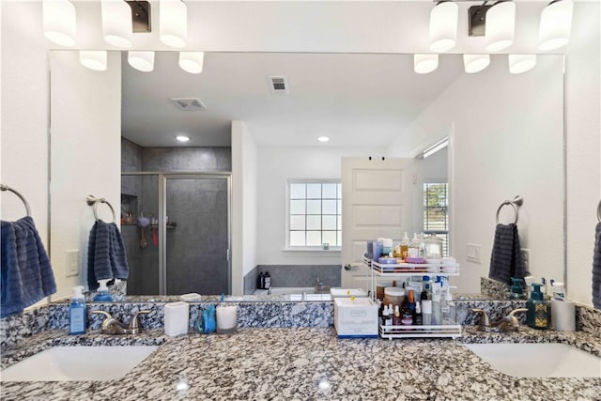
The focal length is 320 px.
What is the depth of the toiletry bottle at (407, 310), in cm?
123.7
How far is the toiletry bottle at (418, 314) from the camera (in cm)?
124.6
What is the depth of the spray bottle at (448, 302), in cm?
126.7
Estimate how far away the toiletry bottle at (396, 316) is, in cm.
122.9
